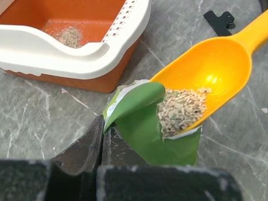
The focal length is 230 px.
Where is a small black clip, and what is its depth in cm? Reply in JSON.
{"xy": [219, 19], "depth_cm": 49.7}
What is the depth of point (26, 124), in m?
0.482
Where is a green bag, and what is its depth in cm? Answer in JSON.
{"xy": [151, 130], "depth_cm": 17.1}
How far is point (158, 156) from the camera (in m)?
0.176
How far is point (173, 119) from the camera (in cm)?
19.8
